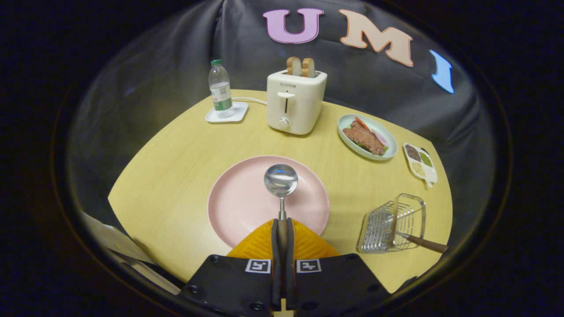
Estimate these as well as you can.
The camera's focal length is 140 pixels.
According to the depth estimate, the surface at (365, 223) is 21.5 centimeters from the camera.
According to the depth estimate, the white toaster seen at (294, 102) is 30.2 centimeters from the camera.
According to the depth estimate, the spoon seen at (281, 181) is 17.7 centimeters from the camera.
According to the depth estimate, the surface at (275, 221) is 13.5 centimeters from the camera.
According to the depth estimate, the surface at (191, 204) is 24.1 centimeters from the camera.
